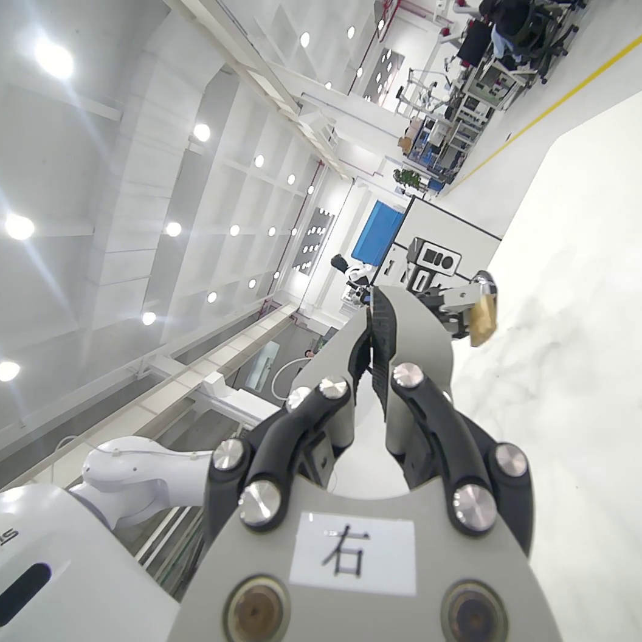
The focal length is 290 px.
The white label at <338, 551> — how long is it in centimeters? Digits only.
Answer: 2.4
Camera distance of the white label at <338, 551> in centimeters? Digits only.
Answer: 5.7
